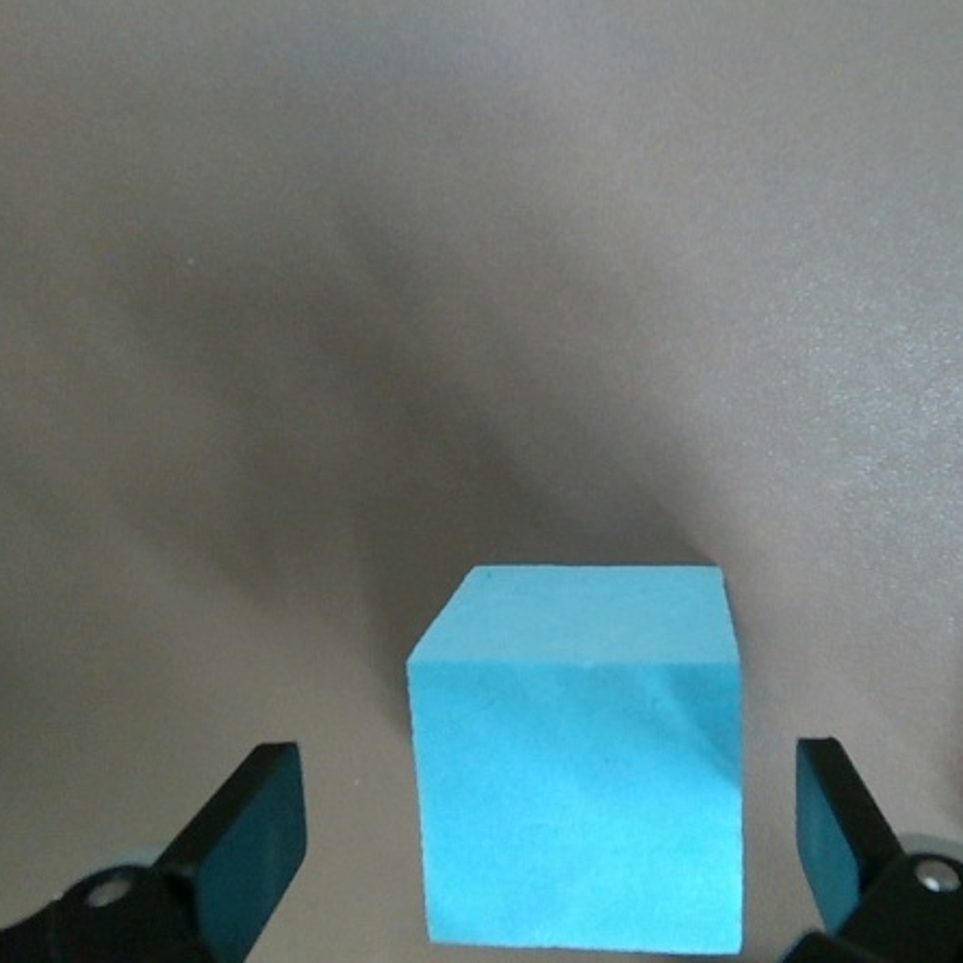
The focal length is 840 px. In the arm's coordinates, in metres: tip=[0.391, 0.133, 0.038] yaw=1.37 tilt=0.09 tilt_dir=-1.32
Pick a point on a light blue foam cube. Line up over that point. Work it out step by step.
Light blue foam cube: pixel (580, 755)
Spot straight below the gripper: (550, 751)
Gap right in the picture ~ 0.008 m
Gap up in the picture ~ 0.008 m
Picture right, in the arm's axes = (cos(yaw), sin(yaw)) = (cos(1.37), sin(1.37)) = (0.199, 0.980)
Picture up, in the arm's axes = (-sin(yaw), cos(yaw)) = (-0.980, 0.199)
Move = gap right * picture right + gap up * picture up = 0.008 * (0.199, 0.980) + 0.008 * (-0.980, 0.199) = (-0.006, 0.009) m
Target = tip + move = (0.391, 0.133) + (-0.006, 0.009) = (0.385, 0.142) m
Length of the move = sqrt((-0.006)**2 + 0.009**2) = 0.011 m
Already lined up (within 0.02 m)? 0.011 < 0.02, so yes
